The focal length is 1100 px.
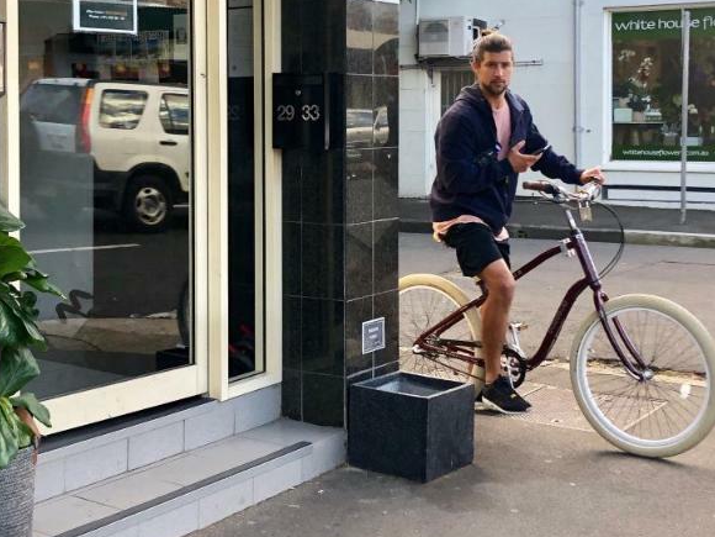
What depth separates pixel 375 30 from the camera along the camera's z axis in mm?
5441

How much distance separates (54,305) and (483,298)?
6.98 ft

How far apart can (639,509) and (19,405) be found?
2592 mm

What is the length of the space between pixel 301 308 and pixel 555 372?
2.49 meters

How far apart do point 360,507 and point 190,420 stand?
864 mm

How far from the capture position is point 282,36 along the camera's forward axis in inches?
210

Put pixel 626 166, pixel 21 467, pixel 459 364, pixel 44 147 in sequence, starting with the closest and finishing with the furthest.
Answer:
pixel 21 467 → pixel 44 147 → pixel 459 364 → pixel 626 166

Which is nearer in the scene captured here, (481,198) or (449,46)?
(481,198)

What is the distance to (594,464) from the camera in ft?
17.5

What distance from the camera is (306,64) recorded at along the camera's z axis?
5.32m

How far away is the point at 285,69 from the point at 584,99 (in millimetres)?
11758

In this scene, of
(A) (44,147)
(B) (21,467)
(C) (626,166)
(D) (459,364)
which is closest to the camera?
(B) (21,467)

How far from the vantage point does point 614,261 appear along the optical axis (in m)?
5.40

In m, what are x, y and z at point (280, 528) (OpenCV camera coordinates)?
(-0.31, 1.03, 4.54)

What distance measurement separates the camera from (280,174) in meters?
5.46

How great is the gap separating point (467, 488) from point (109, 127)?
2286mm

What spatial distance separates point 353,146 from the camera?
210 inches

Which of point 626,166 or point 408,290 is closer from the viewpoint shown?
point 408,290

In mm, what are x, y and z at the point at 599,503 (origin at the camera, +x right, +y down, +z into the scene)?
(1029, 987, 4843)

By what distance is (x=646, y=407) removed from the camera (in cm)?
552

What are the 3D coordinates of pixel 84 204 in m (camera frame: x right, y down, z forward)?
(-1.27, -0.30, 5.10)

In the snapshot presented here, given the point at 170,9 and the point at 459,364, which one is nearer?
the point at 170,9

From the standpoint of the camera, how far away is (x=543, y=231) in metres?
14.4
